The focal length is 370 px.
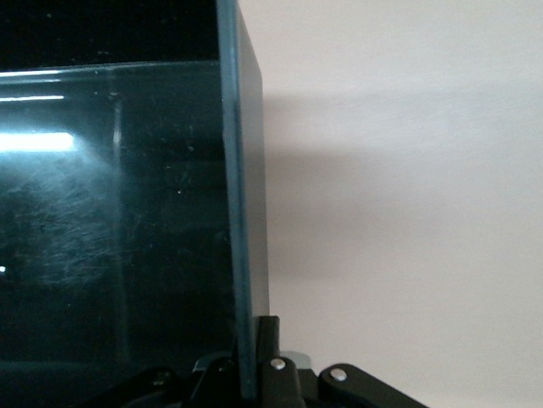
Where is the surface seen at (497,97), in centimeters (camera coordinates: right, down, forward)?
(17.4, -8.2, 27.4)

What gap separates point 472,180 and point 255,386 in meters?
0.26

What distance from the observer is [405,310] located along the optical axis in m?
0.32

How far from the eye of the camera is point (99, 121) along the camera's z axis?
0.680ft

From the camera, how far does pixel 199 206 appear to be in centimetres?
20.9

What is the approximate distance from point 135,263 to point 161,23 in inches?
5.22

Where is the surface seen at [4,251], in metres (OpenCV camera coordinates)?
(-0.163, 0.029, 0.227)

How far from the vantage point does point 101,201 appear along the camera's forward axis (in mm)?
213

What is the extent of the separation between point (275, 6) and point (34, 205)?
227mm

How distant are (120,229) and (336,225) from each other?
17.6 cm

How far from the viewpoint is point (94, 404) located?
0.10 meters

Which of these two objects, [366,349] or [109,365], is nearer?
[109,365]

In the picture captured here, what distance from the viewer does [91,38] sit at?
0.17 m

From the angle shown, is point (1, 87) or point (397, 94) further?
point (397, 94)

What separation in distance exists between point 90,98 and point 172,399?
16.9cm

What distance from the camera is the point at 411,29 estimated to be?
277 millimetres

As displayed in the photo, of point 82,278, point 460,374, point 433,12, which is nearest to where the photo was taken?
point 82,278

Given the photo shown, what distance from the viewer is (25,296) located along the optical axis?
229mm

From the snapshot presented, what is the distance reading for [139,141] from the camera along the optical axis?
206 mm

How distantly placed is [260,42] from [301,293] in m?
0.22

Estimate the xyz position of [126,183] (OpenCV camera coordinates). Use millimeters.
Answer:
(-83, -12, 210)

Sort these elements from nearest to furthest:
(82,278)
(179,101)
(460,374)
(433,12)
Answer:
1. (179,101)
2. (82,278)
3. (433,12)
4. (460,374)

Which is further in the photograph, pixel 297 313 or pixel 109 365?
pixel 297 313
